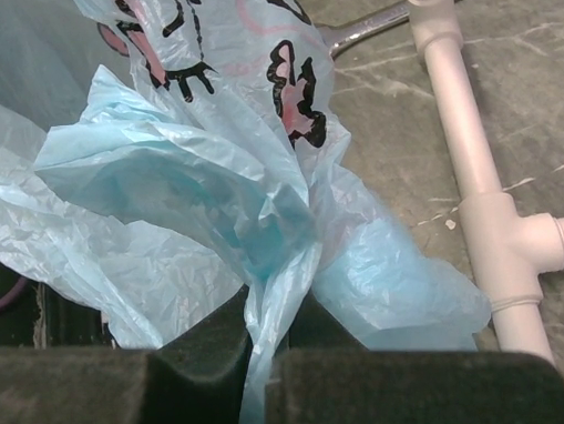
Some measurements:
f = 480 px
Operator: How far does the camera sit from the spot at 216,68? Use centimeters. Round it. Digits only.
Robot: 14
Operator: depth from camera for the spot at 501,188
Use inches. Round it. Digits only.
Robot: 12
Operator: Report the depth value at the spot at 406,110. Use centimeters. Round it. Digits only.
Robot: 36
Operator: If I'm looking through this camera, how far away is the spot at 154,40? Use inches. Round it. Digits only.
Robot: 5
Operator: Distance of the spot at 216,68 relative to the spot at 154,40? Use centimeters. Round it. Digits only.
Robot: 2
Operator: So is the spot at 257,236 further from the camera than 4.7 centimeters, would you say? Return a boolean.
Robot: True
